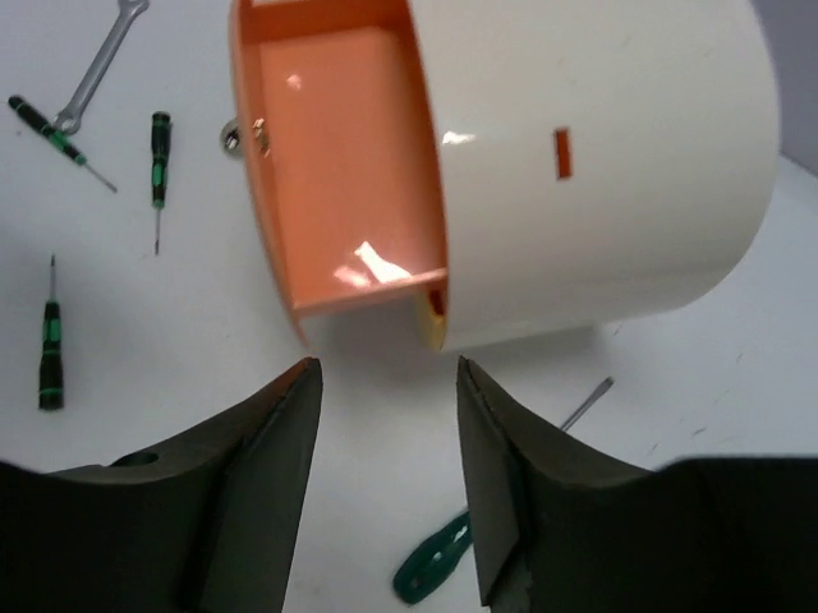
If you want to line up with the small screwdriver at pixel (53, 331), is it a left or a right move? left
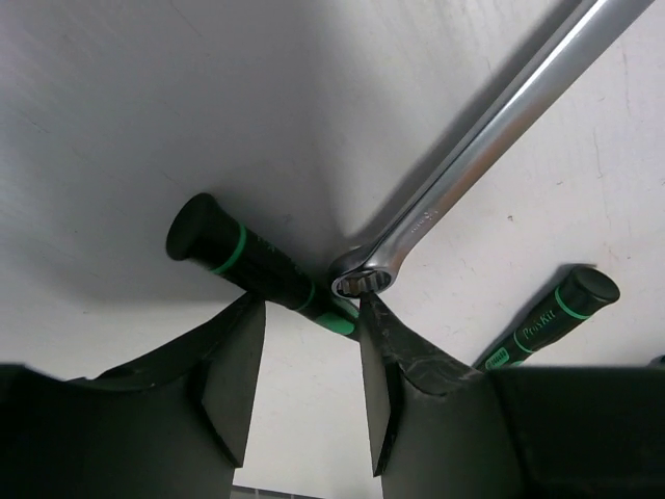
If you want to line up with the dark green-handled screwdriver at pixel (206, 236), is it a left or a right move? left
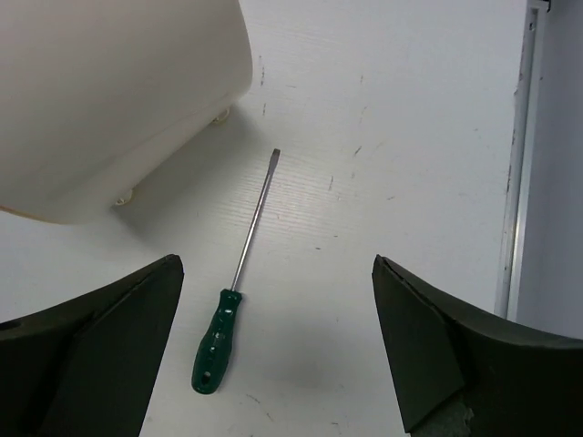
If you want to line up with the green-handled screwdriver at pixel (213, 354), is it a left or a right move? left
